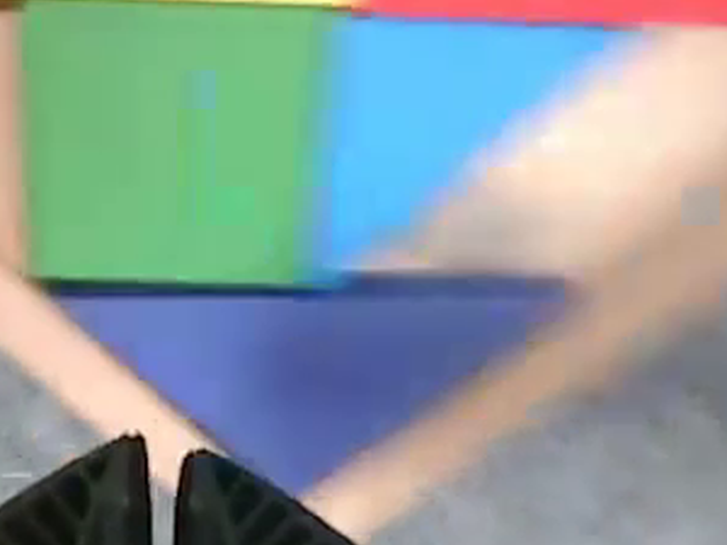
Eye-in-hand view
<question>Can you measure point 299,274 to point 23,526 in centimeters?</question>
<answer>5 cm</answer>
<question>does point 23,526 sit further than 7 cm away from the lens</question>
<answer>yes</answer>
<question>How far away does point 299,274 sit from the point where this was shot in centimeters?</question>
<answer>14 cm</answer>
